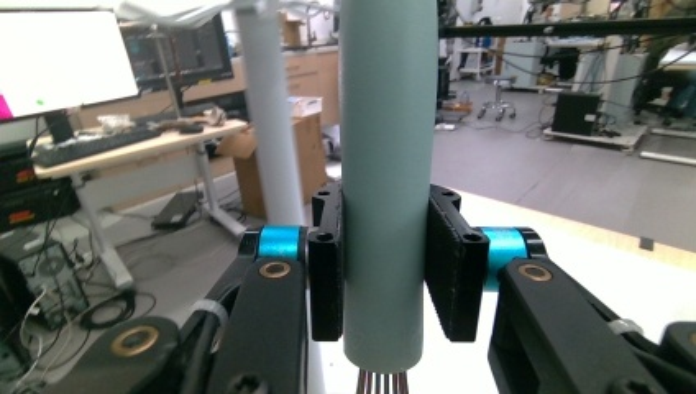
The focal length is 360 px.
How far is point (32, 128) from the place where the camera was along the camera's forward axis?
7.004ft

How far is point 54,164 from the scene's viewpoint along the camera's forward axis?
126.5cm

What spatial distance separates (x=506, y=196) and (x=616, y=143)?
1.323 meters

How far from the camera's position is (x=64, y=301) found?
1.426 m

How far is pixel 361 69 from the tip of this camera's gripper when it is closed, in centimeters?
4.8

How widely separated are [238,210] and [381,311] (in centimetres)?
225.3

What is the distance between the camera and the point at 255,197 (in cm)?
208.3

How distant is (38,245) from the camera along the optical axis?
136.1 centimetres

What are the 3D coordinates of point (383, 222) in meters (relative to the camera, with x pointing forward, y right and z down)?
(0.093, 0.009, 0.007)

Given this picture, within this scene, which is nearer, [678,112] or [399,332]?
[399,332]

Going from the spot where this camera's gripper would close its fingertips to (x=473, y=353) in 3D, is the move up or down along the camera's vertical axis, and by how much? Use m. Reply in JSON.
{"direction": "down", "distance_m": 0.204}

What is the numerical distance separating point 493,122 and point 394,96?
4011 millimetres

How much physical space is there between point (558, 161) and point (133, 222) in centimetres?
298.1

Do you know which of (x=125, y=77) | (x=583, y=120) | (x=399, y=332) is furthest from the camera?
(x=583, y=120)

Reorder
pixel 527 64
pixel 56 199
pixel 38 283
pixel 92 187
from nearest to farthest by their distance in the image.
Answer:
pixel 38 283
pixel 92 187
pixel 56 199
pixel 527 64

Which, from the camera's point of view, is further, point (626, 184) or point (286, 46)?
point (286, 46)

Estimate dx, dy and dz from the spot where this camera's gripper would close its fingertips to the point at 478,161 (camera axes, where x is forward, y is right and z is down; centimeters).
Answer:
(265.0, 100.0, -28.2)

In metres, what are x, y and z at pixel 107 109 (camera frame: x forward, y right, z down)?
(2.021, -1.376, -0.502)

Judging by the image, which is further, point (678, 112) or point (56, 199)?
point (678, 112)

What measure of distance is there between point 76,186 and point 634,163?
3.466 m

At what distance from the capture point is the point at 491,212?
823 millimetres

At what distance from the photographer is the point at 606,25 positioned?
39.73 inches

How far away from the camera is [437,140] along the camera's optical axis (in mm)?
3286

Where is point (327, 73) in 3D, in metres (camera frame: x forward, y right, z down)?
(3.283, -0.193, -1.143)

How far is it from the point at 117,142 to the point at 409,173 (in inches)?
65.30

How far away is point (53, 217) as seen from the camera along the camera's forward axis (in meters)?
2.232

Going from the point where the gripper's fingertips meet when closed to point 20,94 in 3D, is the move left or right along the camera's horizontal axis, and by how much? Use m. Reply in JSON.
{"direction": "left", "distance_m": 1.193}
